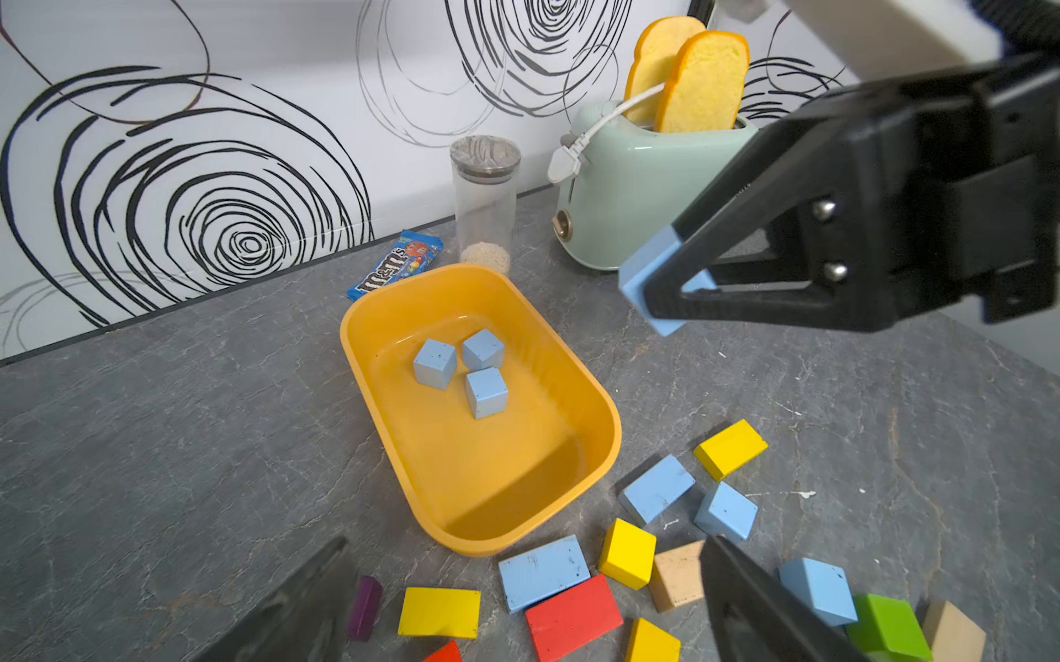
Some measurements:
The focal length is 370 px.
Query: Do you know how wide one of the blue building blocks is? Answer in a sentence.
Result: One of the blue building blocks is approximately 35 millimetres in width.
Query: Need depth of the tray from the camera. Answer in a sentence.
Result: The tray has a depth from the camera of 312 millimetres.
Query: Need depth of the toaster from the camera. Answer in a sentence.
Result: The camera sees the toaster at a depth of 413 millimetres.
